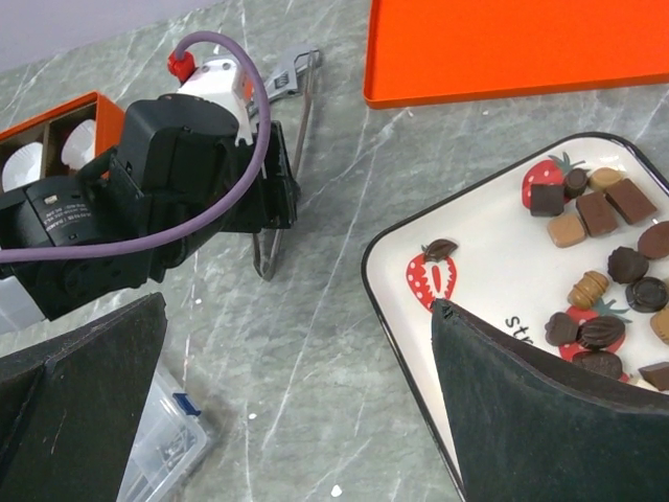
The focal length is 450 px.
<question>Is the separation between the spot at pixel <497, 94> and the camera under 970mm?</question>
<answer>Yes.</answer>
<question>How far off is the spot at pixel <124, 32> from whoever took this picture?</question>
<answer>700mm.</answer>
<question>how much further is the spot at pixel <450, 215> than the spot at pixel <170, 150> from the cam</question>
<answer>157mm.</answer>
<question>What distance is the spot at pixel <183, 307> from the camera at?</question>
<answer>510mm.</answer>
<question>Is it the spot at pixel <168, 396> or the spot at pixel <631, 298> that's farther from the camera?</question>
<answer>The spot at pixel <168, 396>.</answer>
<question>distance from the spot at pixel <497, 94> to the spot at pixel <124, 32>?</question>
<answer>582mm.</answer>
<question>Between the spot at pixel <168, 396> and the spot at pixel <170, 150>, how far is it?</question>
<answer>262mm.</answer>
